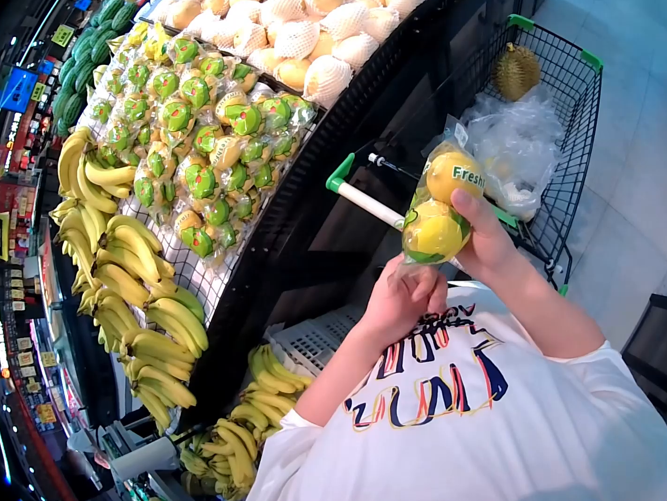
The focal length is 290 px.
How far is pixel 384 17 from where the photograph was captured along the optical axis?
19.13 inches

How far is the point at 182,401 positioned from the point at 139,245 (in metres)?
0.485

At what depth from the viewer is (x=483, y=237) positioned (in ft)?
0.873

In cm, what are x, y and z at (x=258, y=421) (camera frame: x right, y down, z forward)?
(-27.9, 56.6, 83.3)

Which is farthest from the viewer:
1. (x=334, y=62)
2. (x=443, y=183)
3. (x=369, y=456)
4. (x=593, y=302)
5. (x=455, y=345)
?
(x=593, y=302)

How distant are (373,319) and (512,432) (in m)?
0.208

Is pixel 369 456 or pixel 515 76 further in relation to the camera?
pixel 515 76

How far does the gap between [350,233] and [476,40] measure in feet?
3.163

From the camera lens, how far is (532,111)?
0.690 m

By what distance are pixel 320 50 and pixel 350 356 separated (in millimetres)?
629

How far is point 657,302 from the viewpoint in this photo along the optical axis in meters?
0.853

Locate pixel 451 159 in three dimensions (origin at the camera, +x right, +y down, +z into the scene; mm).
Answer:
(111, -88, 249)

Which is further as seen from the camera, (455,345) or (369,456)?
(455,345)

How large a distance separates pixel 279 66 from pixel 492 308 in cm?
65.7

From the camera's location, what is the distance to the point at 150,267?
0.605 meters

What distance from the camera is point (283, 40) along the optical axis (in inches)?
19.99

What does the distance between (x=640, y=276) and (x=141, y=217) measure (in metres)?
2.206

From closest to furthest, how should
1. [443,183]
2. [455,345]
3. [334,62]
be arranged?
[443,183]
[455,345]
[334,62]

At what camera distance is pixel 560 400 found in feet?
0.549

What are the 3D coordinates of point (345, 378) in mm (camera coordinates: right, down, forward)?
(11, 170, 358)

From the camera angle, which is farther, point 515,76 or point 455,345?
point 515,76

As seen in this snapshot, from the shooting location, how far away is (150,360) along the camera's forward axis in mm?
712

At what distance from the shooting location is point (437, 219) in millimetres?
256
